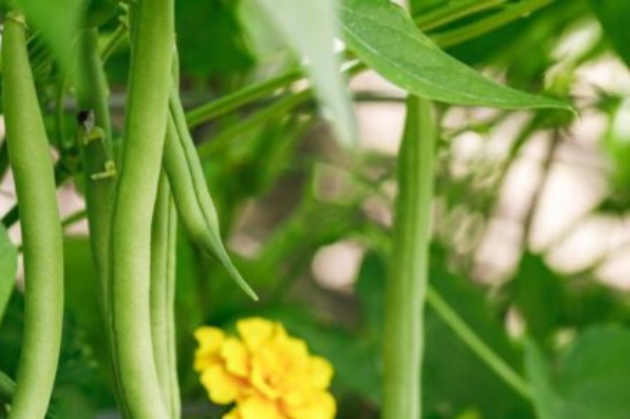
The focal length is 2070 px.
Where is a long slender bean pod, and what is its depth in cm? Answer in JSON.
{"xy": [95, 155], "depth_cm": 58.2}
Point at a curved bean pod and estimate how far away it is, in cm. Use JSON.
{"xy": [194, 192], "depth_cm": 53.9}
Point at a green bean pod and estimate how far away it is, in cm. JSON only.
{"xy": [165, 300], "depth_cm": 55.9}
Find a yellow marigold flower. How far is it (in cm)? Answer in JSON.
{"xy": [266, 385], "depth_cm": 68.7}
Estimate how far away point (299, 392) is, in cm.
69.0
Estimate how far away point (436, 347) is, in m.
0.86
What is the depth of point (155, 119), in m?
0.52
